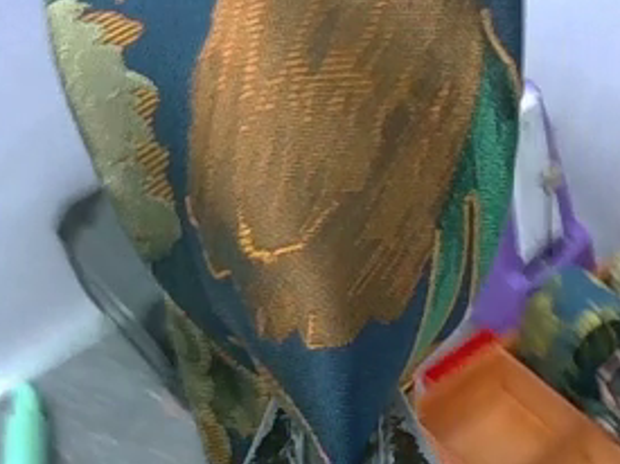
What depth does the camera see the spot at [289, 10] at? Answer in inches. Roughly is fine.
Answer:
5
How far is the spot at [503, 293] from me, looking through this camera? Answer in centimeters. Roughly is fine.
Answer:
71
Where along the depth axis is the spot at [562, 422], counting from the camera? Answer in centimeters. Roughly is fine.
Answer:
64
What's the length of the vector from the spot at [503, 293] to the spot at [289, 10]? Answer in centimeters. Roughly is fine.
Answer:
62
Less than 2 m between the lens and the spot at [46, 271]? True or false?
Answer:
true
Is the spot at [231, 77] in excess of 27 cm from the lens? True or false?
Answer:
false
